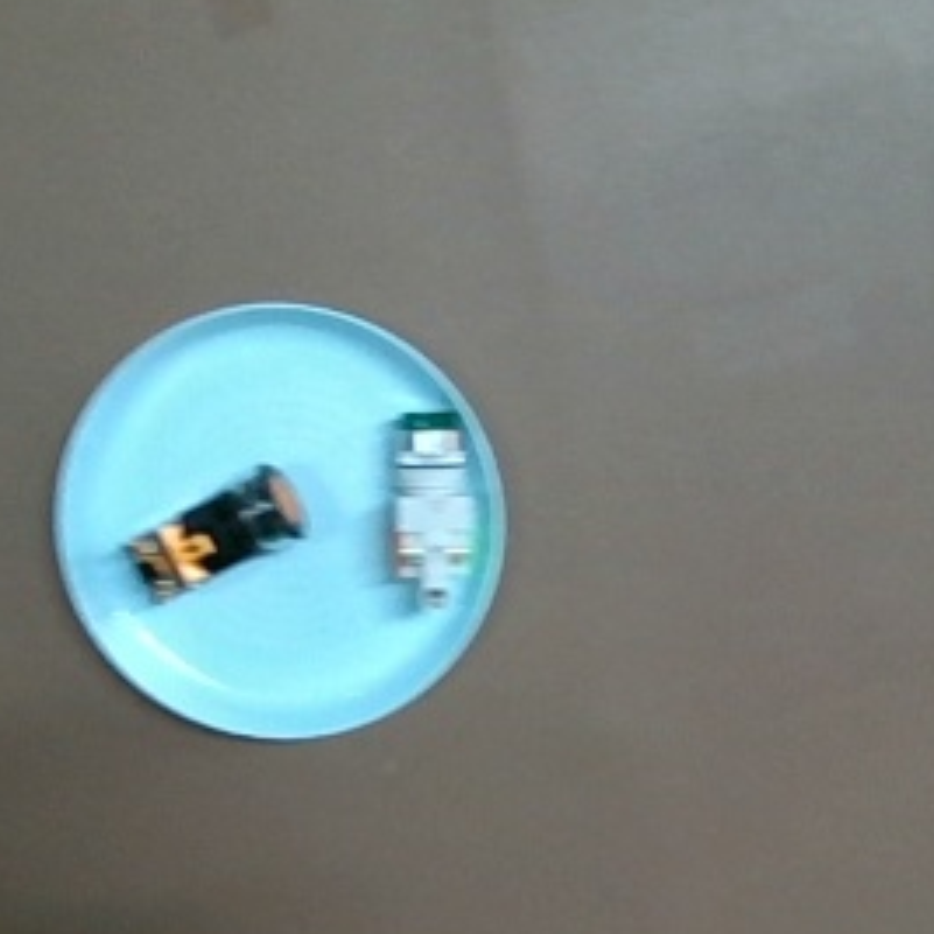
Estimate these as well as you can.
Would cropping away the right half of this picture keep the orange switch in view? Yes.
Once the photo is flipped top to bottom, which side of the frame holds the orange switch, right or left? Left.
If you cut the picture in two and binned the half with the part of the light blue plate at pixel (264,694), which half, left or right, did you bin? Left.
